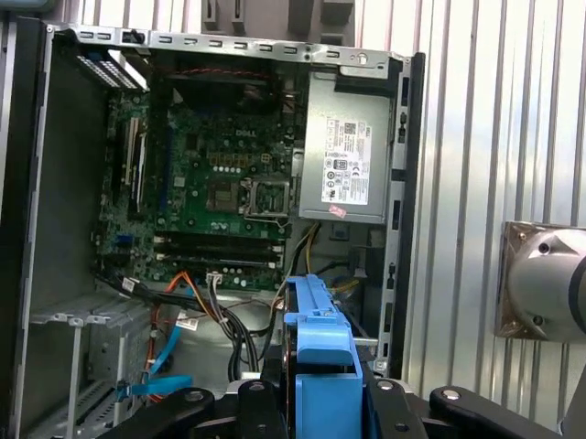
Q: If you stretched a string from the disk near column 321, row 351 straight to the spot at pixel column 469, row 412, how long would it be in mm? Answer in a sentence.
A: Measured point to point, the disk near column 321, row 351 and the spot at pixel column 469, row 412 are 45 millimetres apart.
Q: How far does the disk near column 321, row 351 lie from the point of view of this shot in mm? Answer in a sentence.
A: The camera is separated from the disk near column 321, row 351 by 119 millimetres.
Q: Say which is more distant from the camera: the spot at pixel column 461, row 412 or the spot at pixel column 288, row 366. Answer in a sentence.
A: Of the spot at pixel column 461, row 412 and the spot at pixel column 288, row 366, the more remote from the camera is the spot at pixel column 288, row 366.
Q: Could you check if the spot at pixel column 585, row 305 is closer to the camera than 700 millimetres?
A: Yes
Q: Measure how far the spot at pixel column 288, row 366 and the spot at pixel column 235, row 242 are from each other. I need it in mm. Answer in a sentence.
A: As the crow flies, the spot at pixel column 288, row 366 to the spot at pixel column 235, row 242 is 349 millimetres.
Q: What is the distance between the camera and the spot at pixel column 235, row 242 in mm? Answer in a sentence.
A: The spot at pixel column 235, row 242 has a depth from the camera of 465 millimetres.
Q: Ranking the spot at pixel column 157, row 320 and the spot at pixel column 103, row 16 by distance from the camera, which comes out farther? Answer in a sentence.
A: Comparing how far the spot at pixel column 157, row 320 and the spot at pixel column 103, row 16 are from the camera, the farther is the spot at pixel column 103, row 16.
